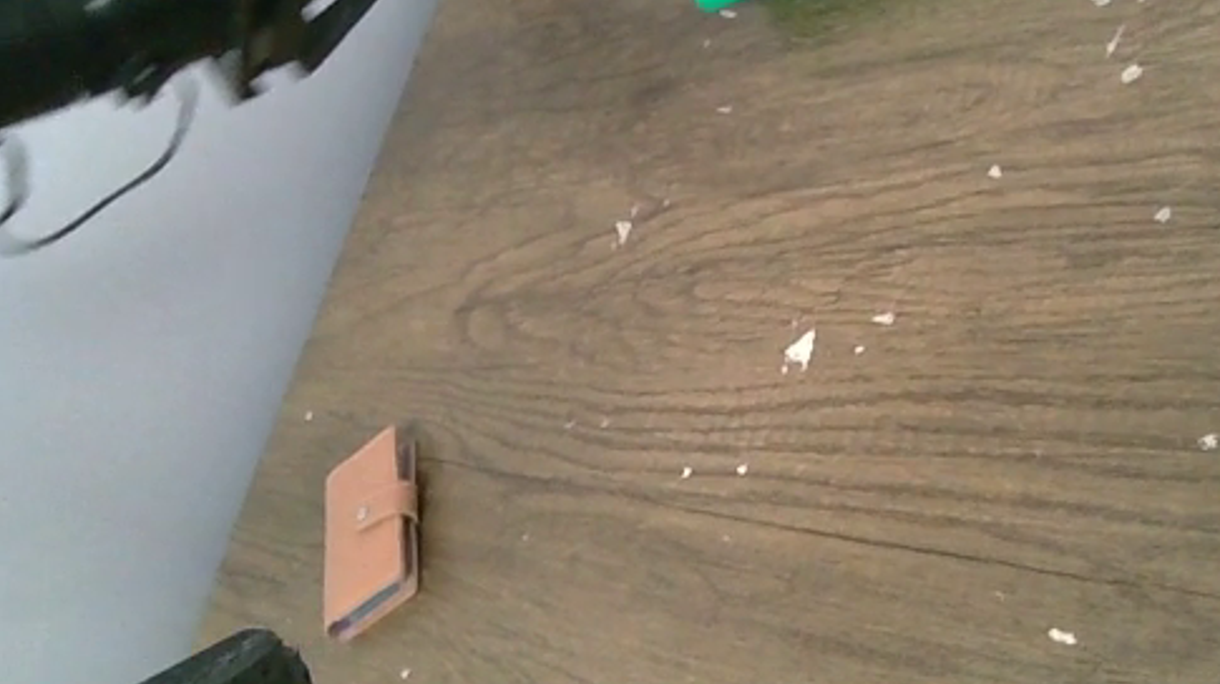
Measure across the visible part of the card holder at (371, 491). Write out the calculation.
Actual size ≈ 11.1 cm
Edges: (371, 441), (371, 624)
Apparent size = 624 − 441 = 183 px
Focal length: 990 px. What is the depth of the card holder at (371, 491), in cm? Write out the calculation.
Depth = focal length × actual size / apparent size = 990 × 11.1 / 183 = 60.0 cm
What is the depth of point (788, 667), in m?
0.378
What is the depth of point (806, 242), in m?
0.457
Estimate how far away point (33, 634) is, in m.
0.684
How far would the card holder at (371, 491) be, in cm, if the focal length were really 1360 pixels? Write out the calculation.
Depth = focal length × actual size / apparent size = 1360 × 11.1 / 183 = 82.5 cm
